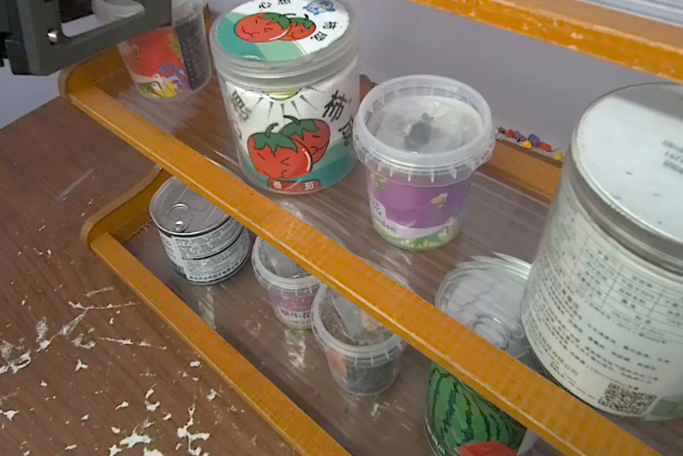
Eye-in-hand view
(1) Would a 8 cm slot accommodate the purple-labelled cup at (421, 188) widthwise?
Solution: Yep.
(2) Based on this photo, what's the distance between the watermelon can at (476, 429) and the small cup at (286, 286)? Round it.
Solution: About 15 cm.
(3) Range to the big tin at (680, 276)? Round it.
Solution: About 16 cm.
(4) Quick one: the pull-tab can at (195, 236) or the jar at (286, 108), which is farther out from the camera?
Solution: The pull-tab can.
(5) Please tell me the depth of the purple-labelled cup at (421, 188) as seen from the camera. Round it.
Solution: About 24 cm.
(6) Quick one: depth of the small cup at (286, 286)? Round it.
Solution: About 36 cm.
